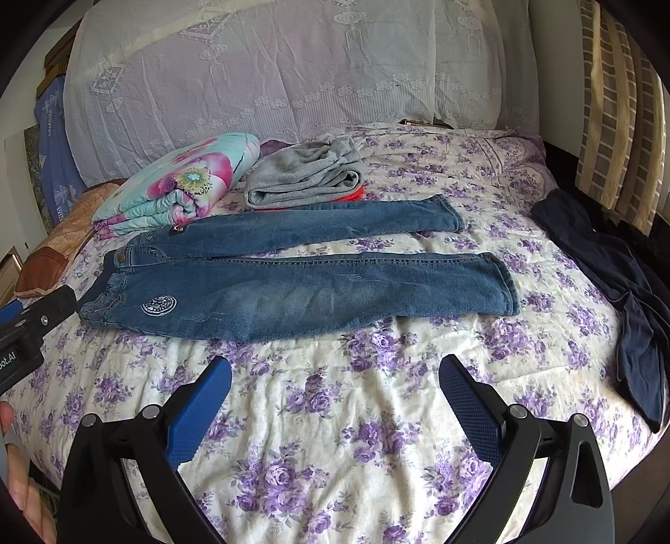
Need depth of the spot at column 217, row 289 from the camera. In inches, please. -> ~12.7 inches
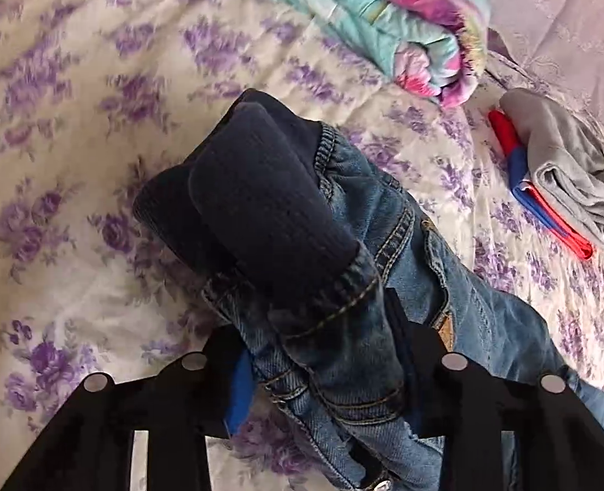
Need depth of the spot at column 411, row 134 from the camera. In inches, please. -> ~11.2 inches
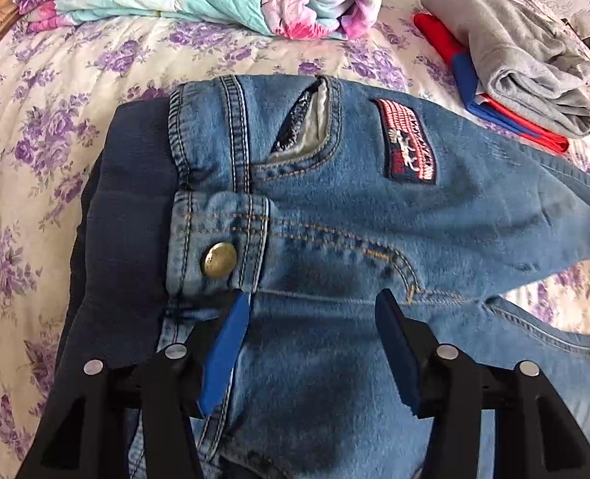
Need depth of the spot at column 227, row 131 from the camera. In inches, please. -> ~5.0 inches
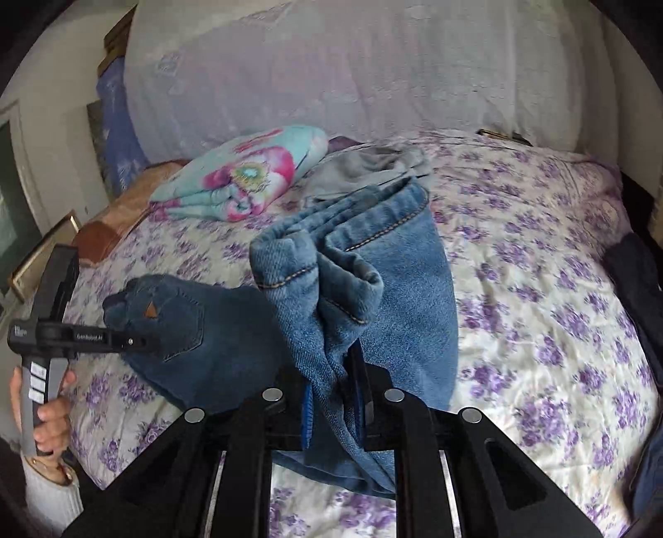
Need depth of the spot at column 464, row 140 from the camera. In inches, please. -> ~21.4 inches
